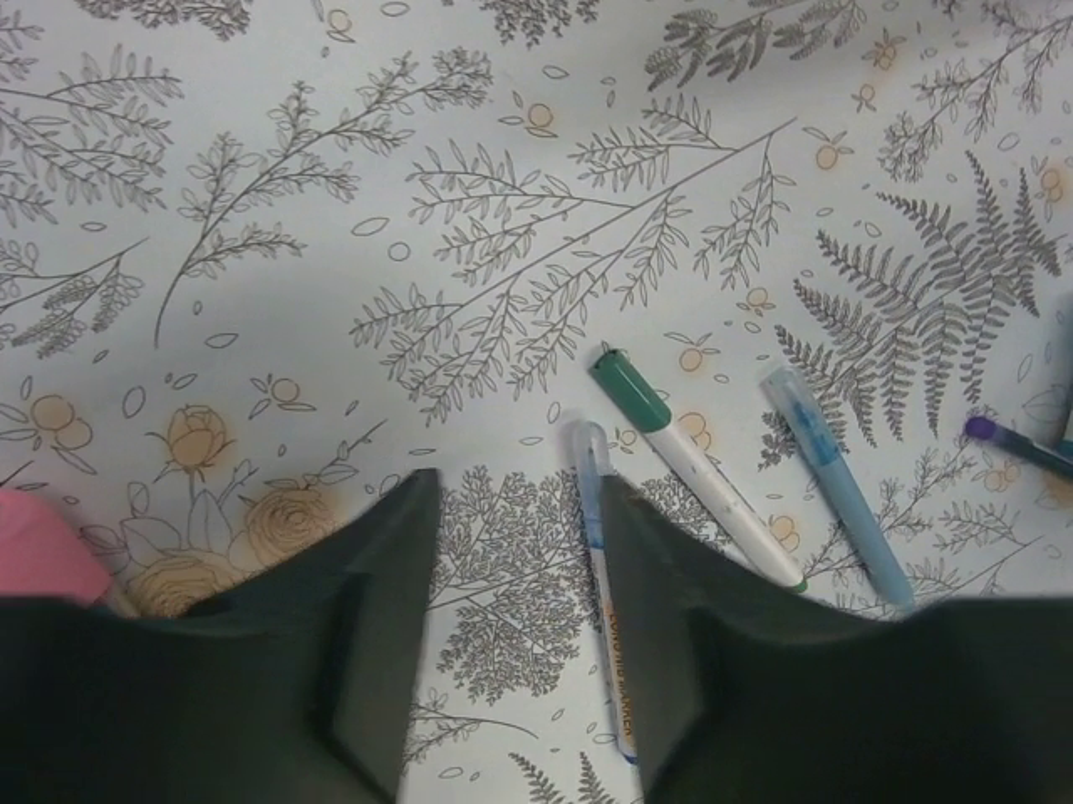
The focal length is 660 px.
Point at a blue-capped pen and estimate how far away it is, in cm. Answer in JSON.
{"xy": [792, 397], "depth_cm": 23.8}
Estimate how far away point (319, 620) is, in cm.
6.9
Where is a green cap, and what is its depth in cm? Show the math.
Position in the image: (616, 376)
Endpoints: (602, 358), (661, 429)
Span in the image = √((661 - 602)² + (429 - 358)²) = 92 px
True span ≈ 3.2 cm
Depth = focal length × true span / span in the image = 660 × 3.2 / 92 = 23.0 cm
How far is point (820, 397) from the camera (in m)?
0.251
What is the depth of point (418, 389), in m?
0.212
